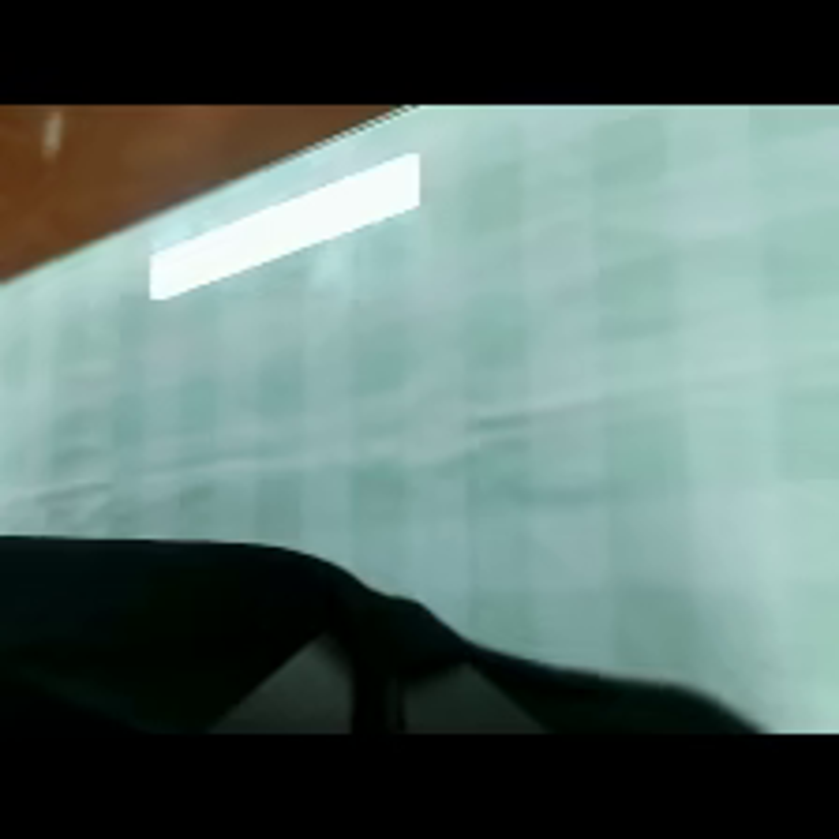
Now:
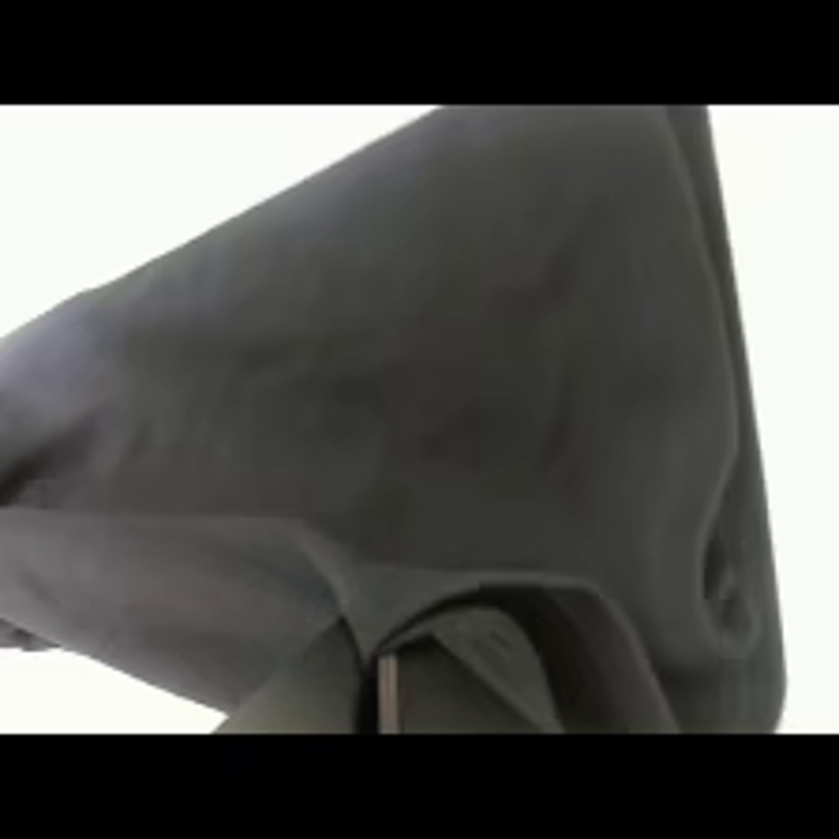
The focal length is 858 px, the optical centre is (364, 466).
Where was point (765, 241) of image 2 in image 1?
out of view
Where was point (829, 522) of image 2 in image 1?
out of view
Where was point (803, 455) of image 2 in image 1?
out of view
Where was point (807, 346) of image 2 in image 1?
out of view
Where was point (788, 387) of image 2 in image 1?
out of view
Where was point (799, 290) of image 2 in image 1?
out of view
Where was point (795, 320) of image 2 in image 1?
out of view
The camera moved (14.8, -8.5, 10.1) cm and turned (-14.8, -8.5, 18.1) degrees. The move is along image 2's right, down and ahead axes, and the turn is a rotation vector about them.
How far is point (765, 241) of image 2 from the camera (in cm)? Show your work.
Same point in image 1: out of view, so can't triangulate
Depth by eye ~ 19.4 cm
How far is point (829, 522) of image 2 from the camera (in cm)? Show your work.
Same point in image 1: out of view, so can't triangulate
Depth by eye ~ 20.1 cm
